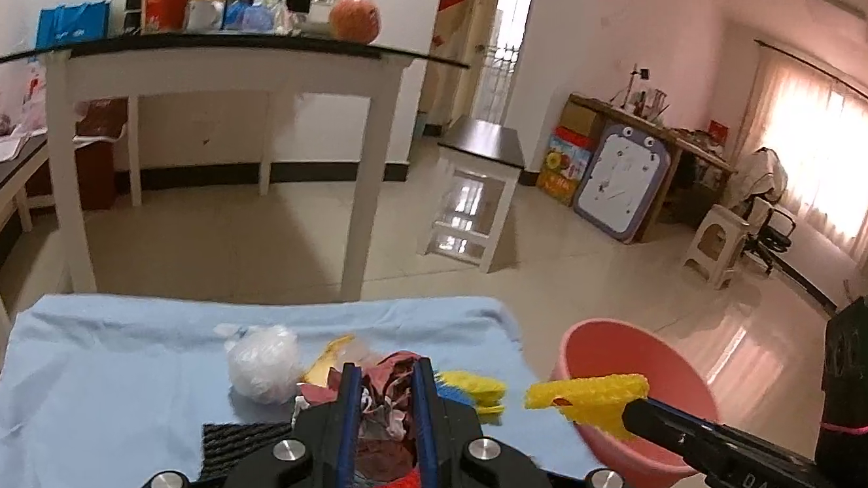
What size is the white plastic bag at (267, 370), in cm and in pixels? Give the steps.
Physical size: about 6.1 cm
Edges: (263, 326), (271, 404)
Apparent size = sqrt((271 - 263)^2 + (404 - 326)^2) = 78 px
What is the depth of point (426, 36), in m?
1.850
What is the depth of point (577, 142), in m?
2.440
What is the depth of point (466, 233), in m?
1.530
